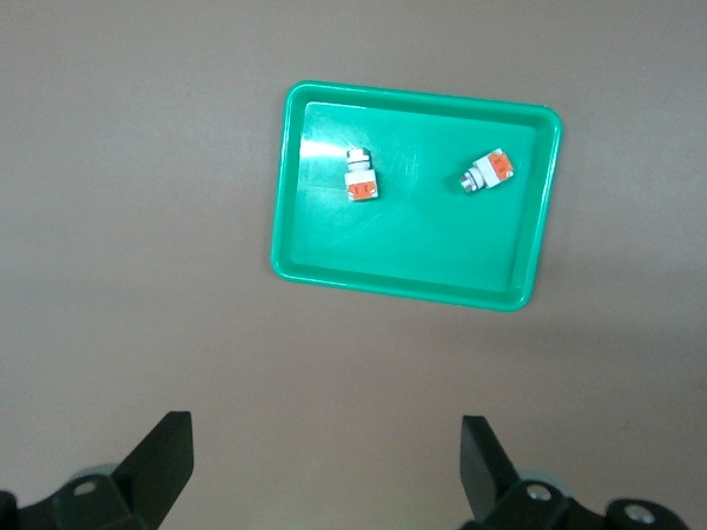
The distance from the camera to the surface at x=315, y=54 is 0.577 meters.
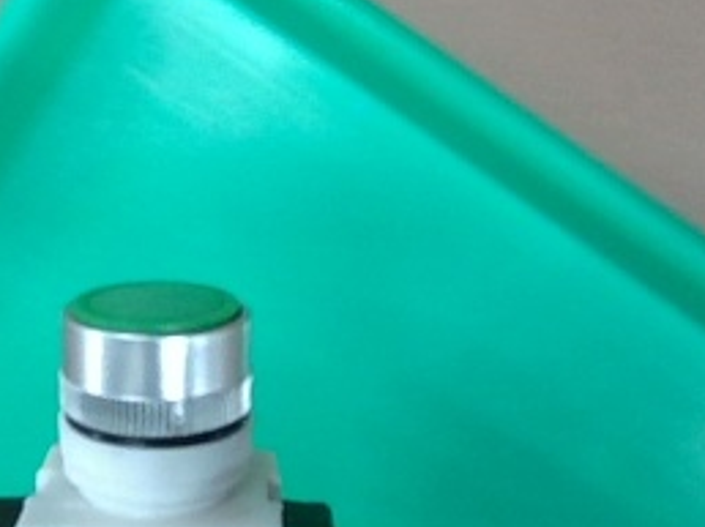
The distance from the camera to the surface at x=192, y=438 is 0.141 meters.
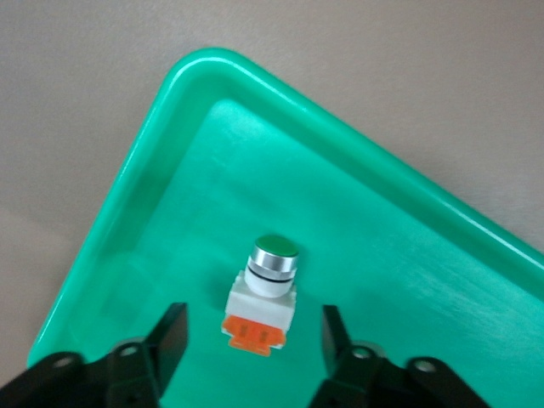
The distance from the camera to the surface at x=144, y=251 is 0.214 meters.
